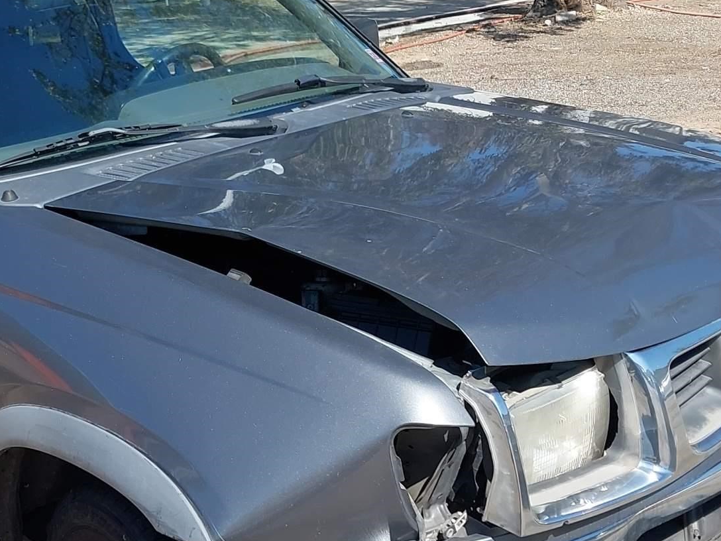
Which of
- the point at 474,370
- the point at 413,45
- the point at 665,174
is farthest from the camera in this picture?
the point at 413,45

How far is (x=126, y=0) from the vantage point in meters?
3.91

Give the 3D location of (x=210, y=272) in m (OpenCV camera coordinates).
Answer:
(-0.29, 0.00, 2.76)

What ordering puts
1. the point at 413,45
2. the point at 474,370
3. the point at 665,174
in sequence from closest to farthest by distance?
the point at 474,370 < the point at 665,174 < the point at 413,45

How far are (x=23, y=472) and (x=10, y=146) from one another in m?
0.78

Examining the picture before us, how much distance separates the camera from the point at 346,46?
4.45 m

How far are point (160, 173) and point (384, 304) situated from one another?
693 mm

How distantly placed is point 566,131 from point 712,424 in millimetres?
1132

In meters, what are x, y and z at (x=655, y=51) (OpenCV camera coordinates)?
(2.80, -2.11, 14.17)

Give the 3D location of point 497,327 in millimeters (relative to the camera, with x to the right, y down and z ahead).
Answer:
(235, 99, 2527)

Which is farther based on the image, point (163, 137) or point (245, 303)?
point (163, 137)

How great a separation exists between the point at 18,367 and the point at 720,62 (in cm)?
1127

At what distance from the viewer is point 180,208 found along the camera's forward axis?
9.71ft

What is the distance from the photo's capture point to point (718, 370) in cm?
285

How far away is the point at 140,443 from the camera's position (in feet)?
8.67

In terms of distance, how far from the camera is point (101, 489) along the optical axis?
9.44 ft

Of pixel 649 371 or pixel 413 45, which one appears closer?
pixel 649 371

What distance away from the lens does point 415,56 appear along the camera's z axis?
14.7m

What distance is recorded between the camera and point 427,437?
2.56 meters

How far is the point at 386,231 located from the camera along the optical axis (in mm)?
2839

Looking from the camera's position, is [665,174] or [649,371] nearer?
[649,371]

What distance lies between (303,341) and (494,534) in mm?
470

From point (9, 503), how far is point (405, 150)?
49.4 inches
